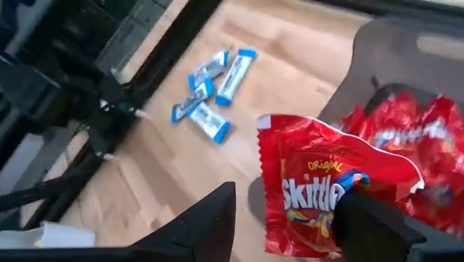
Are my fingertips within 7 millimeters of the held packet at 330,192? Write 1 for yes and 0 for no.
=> 0
